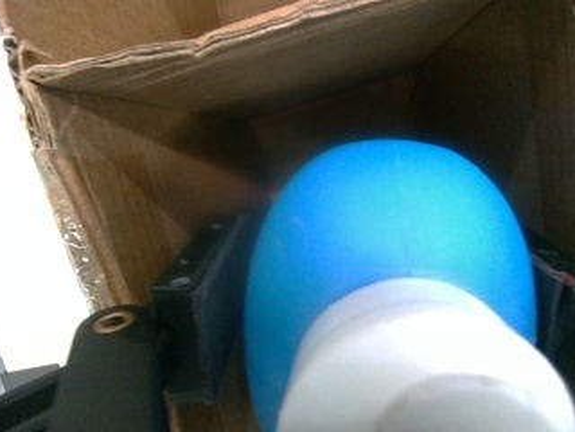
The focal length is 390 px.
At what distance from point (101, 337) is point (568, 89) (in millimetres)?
96

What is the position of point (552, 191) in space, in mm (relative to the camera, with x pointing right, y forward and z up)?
(53, 73, 5)

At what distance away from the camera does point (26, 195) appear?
276mm

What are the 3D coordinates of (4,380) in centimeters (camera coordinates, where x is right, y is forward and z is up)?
(-21.0, 30.8, -12.3)

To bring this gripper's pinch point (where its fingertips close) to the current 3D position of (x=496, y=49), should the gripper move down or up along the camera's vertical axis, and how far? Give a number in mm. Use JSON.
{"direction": "up", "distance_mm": 51}

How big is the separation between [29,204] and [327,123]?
0.209 metres

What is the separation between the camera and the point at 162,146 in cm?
9.0

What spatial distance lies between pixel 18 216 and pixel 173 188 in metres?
0.244

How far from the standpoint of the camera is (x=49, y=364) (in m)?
0.300

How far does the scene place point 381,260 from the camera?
0.067 m

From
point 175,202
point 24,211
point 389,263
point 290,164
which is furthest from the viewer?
point 24,211

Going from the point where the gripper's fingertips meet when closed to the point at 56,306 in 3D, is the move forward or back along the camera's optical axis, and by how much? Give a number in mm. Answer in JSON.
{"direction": "forward", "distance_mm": 178}

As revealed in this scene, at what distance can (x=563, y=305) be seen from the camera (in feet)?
0.212

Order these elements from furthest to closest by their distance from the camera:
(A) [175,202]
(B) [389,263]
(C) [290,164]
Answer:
(C) [290,164]
(A) [175,202]
(B) [389,263]

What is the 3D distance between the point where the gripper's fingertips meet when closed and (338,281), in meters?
0.045

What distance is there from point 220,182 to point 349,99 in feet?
0.348

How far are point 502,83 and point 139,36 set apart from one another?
102mm

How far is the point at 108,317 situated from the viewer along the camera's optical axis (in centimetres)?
6.7

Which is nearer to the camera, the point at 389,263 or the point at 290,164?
the point at 389,263

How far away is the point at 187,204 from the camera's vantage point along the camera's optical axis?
0.324 ft

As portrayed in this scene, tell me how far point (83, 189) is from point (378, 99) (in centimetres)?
17.4

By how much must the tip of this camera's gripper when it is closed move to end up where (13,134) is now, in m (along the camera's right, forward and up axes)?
(-0.198, 0.157, 0.060)

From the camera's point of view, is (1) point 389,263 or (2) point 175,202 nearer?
(1) point 389,263

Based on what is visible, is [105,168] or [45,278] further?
[45,278]

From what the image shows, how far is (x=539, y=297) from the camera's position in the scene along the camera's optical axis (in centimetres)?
7.1

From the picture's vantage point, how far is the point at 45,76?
0.066m

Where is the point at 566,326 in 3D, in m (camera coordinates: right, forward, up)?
(0.049, 0.064, -0.020)
